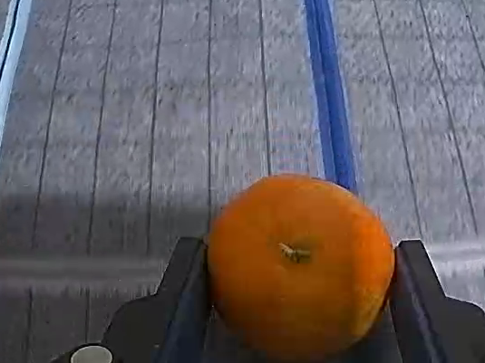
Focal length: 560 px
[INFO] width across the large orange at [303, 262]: 3.6 cm.
